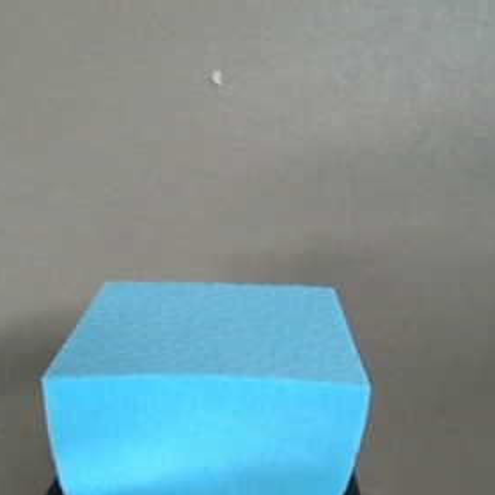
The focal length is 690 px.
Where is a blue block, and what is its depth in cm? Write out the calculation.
Location: (208, 403)
Edges: (55, 462), (352, 469)
Size in the image = sqrt((352 - 55)**2 + (469 - 462)**2) = 297 px
Physical size ~ 5.5 cm
Distance = focal length * physical size / size in the image = 690 * 5.5 / 297 = 12.8 cm
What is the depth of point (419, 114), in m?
0.279
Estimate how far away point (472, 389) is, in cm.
29.2
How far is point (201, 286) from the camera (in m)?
0.169
